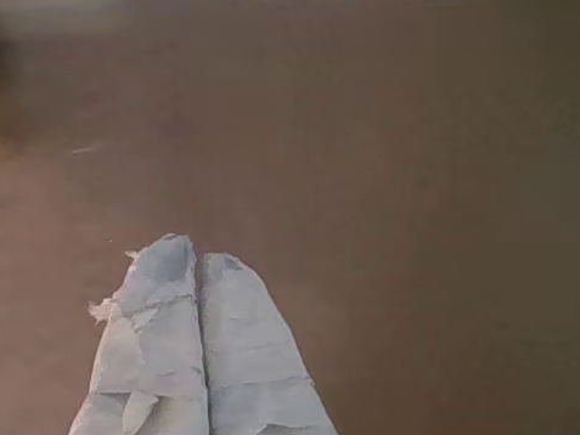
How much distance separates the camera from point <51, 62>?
roughly 58.8 cm
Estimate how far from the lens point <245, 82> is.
roughly 60.6 cm
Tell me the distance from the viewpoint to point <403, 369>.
roughly 60.6 cm
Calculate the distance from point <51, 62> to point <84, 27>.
roughly 3.6 cm
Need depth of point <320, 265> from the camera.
roughly 60.4 cm
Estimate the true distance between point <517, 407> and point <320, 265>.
roughly 17.6 cm
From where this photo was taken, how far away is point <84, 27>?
roughly 59.2 cm
